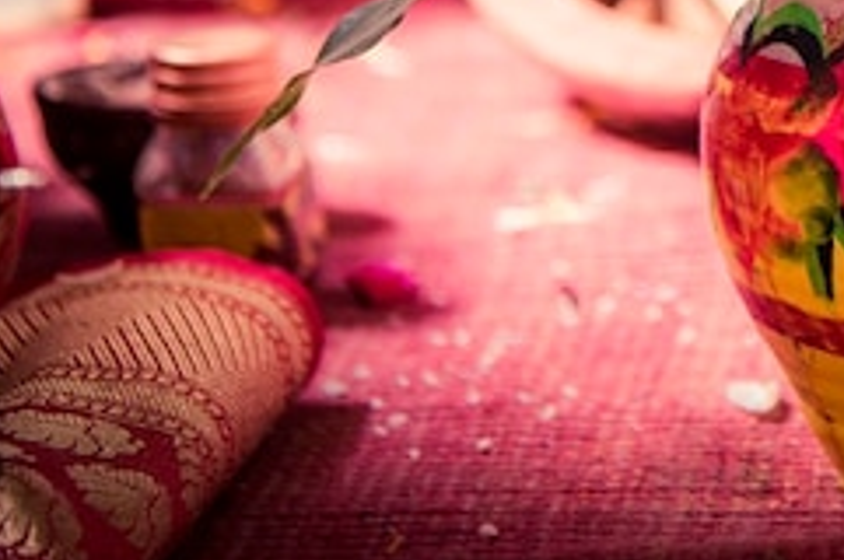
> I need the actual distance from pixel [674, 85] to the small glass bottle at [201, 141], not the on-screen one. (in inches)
~6.5 inches
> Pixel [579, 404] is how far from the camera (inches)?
~37.1 inches
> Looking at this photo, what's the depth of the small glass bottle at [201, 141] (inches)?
~40.4 inches
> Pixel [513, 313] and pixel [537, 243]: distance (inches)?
~2.6 inches
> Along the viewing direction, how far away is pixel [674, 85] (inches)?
~45.1 inches
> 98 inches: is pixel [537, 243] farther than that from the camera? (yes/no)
no
